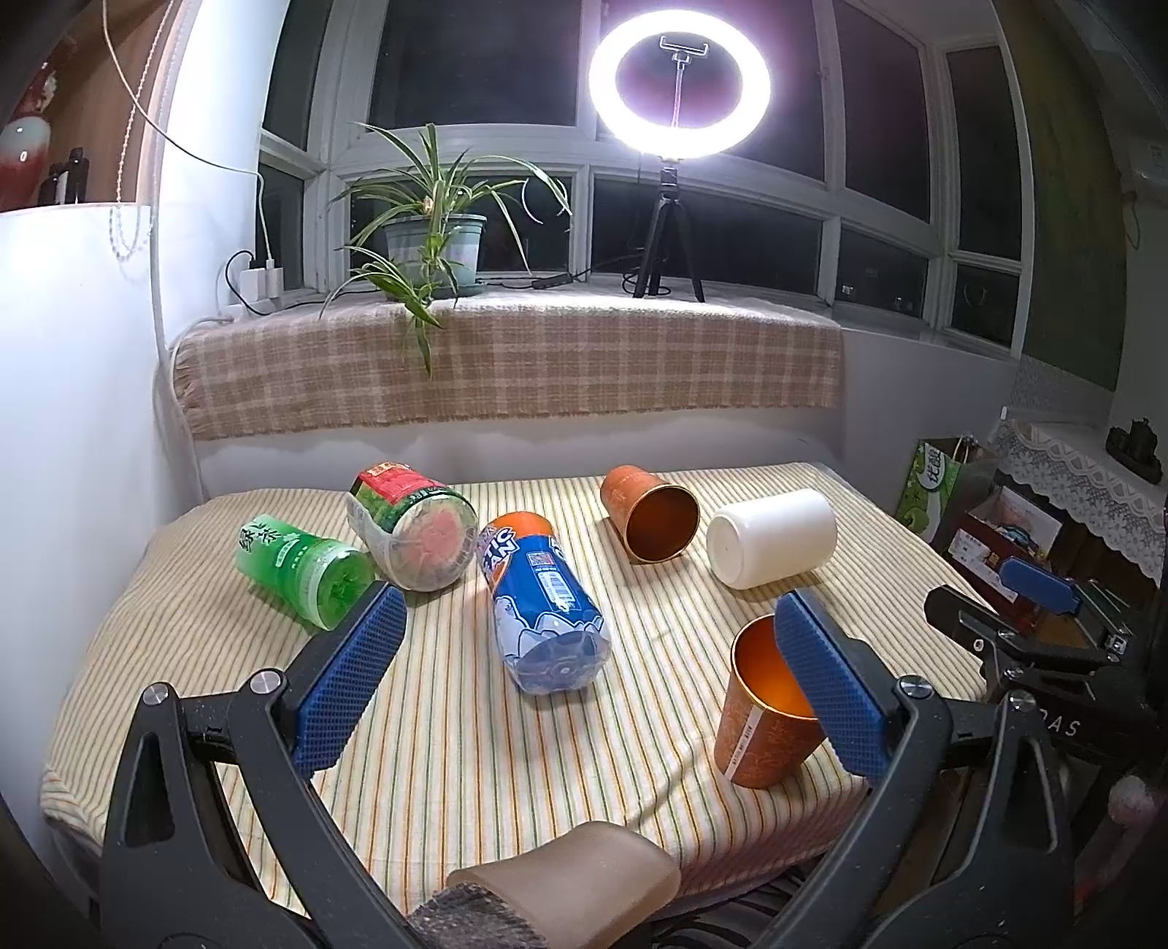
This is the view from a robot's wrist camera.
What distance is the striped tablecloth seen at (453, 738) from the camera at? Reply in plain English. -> The estimated depth of the striped tablecloth from the camera is 8.3in.
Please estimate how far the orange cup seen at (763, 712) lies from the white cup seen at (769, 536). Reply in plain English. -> In the real scene, the orange cup seen at (763, 712) and the white cup seen at (769, 536) are separated by 7.0in, point to point.
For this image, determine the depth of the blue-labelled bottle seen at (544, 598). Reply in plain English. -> The distance between the camera and the blue-labelled bottle seen at (544, 598) comes out to 9.4in.
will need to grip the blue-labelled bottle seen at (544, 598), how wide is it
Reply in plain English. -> The estimated width of the blue-labelled bottle seen at (544, 598) is 2.2in.
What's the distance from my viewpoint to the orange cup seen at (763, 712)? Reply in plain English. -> The photo places the orange cup seen at (763, 712) at a depth of 6.1in.
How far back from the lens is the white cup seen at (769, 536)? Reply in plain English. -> The distance between the lens and the white cup seen at (769, 536) is 12.3in.
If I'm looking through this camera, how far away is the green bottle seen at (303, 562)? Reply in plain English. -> The green bottle seen at (303, 562) lies at roughly 9.9in from the camera.
